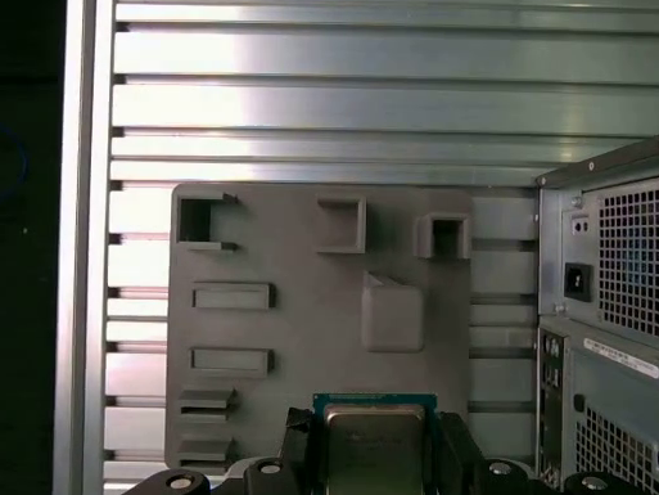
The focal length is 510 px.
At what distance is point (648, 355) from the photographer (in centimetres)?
23.5

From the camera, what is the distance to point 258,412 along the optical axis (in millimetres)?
371

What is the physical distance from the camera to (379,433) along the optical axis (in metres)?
0.149

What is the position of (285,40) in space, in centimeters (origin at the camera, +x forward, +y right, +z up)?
(37.6, -3.3, 15.5)

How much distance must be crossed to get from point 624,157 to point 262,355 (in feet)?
0.838

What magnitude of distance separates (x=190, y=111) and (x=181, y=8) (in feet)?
0.259

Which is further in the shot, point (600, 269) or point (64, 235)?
point (64, 235)

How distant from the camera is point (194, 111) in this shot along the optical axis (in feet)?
1.244

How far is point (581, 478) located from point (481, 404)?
0.926ft

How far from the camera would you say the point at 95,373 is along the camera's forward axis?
0.382m

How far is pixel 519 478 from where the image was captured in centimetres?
10.2

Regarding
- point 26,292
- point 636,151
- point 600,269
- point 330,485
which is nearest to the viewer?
point 330,485

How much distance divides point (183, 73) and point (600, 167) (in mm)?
294

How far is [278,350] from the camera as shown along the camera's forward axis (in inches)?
14.57

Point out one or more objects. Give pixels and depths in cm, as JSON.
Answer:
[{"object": "cpu", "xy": [374, 449], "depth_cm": 14.9}, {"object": "grey tray", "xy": [321, 328], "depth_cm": 36.9}]

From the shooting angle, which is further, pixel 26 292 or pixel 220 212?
pixel 26 292

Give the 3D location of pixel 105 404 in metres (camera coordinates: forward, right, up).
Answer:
(0.383, -0.165, -0.116)

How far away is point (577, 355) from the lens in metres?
0.303
